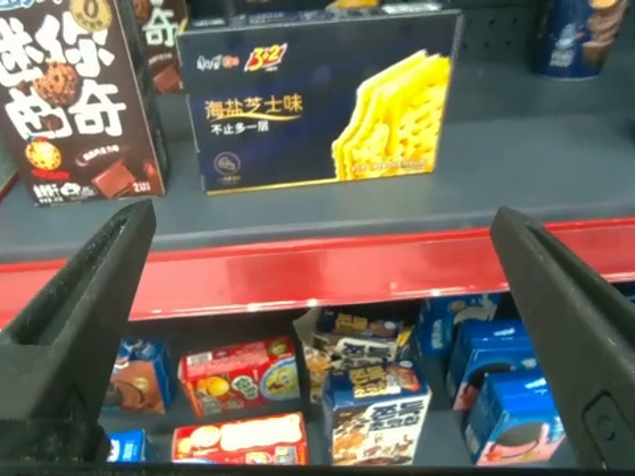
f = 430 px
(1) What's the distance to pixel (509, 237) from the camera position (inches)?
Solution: 4.7
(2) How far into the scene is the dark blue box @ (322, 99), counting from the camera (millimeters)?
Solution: 272
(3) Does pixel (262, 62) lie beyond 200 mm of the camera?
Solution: Yes
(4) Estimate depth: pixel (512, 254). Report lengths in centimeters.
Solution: 11.7
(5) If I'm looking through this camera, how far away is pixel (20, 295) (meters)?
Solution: 0.258
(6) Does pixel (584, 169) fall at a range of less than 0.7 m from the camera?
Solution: Yes
